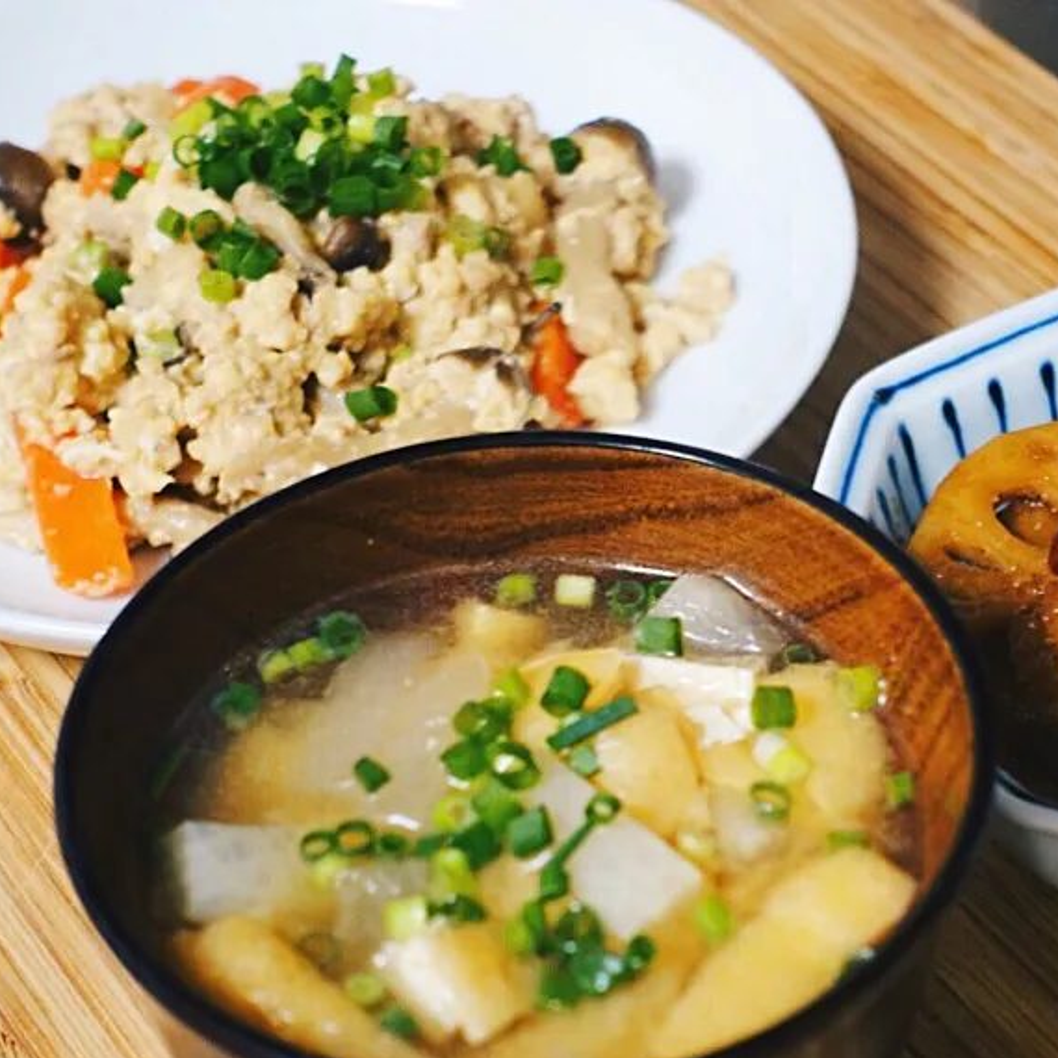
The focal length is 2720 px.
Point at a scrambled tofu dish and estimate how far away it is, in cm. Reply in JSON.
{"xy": [271, 303], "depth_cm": 46.7}
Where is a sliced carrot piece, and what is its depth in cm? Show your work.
Location: (77, 526)
Edge pixels: (30, 442), (114, 594)
Apparent span = √((114 - 30)² + (594 - 442)²) = 174 px
Physical span ≈ 2.9 cm
Depth = focal length × physical span / apparent span = 2720 × 2.9 / 174 = 45.3 cm
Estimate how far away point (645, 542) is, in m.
0.379
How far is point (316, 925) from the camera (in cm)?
33.8
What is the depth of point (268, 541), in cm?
36.3
